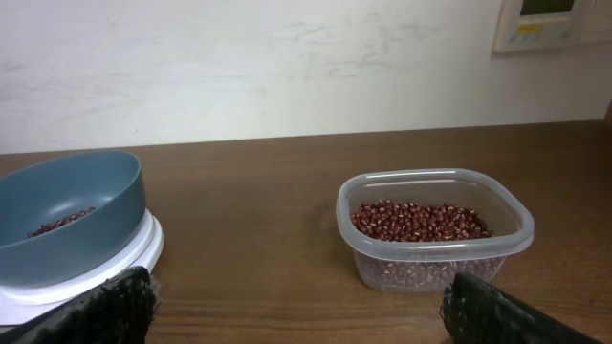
Measured from the fingertips, the scale at 26,302 is 0.311 m away.
To reach the bowl at 54,189, the hand has to go left.
The approach depth from the fingertips to the bowl at 54,189 is about 0.243 m.
